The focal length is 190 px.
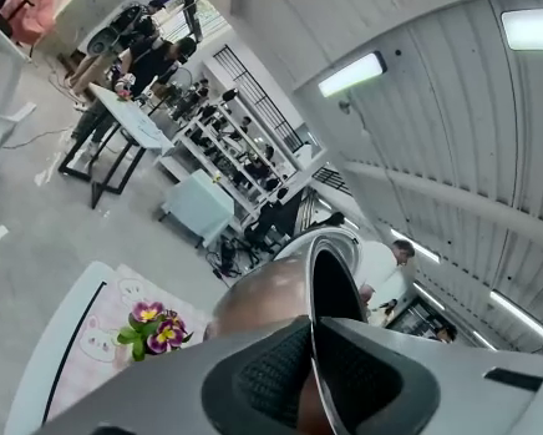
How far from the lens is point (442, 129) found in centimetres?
135.2

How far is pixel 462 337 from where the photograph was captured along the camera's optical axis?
274.1 cm

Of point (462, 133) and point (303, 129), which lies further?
point (303, 129)

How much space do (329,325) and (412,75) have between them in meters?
2.23

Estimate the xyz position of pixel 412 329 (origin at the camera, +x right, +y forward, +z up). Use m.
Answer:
(3.323, 3.330, -2.764)

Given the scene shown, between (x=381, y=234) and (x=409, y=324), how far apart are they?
7.901 ft

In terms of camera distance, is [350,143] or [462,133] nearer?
[462,133]

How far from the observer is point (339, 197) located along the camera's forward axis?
462.4 centimetres

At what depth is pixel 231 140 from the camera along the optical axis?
321.4 centimetres

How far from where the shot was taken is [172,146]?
1.74 m

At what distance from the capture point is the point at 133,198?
192.0 cm

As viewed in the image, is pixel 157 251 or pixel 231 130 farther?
pixel 231 130

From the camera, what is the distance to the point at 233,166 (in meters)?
3.54

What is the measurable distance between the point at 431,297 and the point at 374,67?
4840mm

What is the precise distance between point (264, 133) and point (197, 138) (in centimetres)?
126.5

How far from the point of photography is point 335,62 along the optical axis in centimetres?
183.7

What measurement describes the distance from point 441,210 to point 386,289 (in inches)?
101.58

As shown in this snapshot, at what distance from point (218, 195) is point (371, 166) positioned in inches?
106.49

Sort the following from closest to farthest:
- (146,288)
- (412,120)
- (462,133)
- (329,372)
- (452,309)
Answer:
(329,372)
(146,288)
(462,133)
(412,120)
(452,309)

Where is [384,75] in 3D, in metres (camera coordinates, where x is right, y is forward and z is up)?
(1.138, 1.543, 1.576)

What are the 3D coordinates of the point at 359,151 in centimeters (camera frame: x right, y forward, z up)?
(160.5, 319.3, 127.0)

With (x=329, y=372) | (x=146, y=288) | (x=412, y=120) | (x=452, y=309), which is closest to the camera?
(x=329, y=372)

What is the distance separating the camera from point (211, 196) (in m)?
2.08
